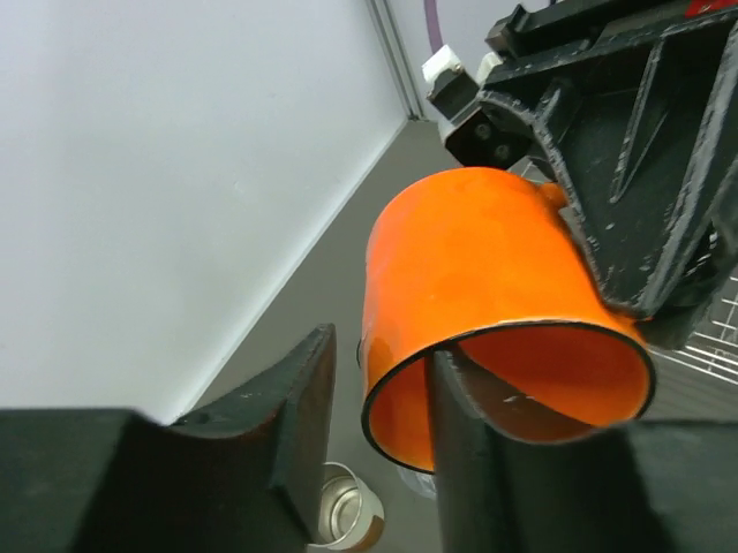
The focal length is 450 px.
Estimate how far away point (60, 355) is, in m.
0.55
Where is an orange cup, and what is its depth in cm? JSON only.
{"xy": [475, 265], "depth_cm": 12.6}
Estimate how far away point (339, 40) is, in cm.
78.1
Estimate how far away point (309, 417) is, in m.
0.10
